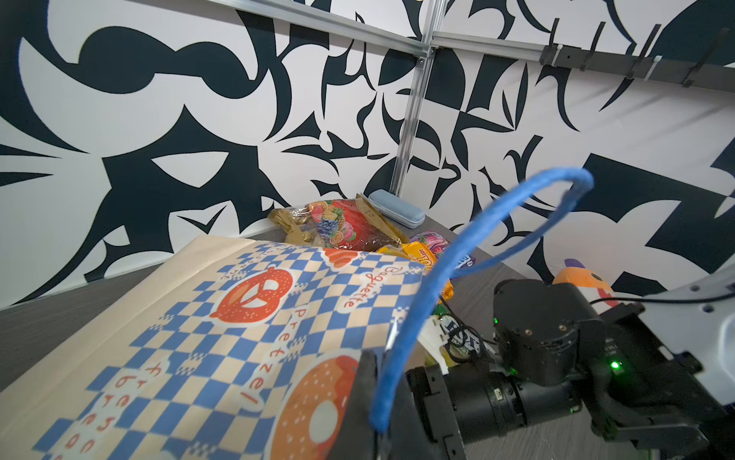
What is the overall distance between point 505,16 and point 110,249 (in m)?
0.91

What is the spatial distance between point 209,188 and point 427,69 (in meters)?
0.65

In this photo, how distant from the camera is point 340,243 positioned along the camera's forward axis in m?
0.52

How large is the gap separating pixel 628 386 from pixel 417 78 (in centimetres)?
77.5

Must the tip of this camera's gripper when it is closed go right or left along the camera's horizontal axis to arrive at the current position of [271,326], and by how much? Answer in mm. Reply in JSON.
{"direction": "left", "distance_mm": 61}

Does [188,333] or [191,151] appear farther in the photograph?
[191,151]

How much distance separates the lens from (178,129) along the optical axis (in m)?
0.43

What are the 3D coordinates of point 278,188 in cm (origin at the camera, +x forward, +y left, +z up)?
(61.5, 23.6, 7.0)

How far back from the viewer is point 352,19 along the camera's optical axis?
55.7 centimetres

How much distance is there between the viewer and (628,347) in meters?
0.21

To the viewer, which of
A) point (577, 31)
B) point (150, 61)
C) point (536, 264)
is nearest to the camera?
point (150, 61)

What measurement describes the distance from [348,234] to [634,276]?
2.027 ft

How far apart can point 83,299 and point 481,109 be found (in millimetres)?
870

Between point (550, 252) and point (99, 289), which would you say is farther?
point (550, 252)

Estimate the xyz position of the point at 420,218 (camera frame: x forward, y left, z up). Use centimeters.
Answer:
(72.2, -12.4, 0.4)

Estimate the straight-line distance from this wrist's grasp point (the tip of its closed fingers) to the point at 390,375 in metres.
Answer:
0.03

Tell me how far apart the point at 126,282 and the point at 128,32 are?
1.137 feet

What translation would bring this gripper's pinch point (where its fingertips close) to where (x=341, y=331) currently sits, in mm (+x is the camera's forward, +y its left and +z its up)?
(32, 16, 0)

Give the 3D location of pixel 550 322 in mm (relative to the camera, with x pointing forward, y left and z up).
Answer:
(183, -123, -68)

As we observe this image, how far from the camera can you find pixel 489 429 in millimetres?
217

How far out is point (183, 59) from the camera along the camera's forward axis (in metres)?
0.40

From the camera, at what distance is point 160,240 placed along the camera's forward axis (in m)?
0.48

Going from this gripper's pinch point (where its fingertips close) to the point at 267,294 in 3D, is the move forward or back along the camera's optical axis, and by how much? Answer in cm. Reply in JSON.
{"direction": "forward", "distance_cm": 8.0}

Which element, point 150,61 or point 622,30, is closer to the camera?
point 150,61

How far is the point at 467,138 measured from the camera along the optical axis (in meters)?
0.73

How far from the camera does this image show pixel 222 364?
0.14 m

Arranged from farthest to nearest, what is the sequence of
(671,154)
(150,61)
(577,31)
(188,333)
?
(577,31)
(671,154)
(150,61)
(188,333)
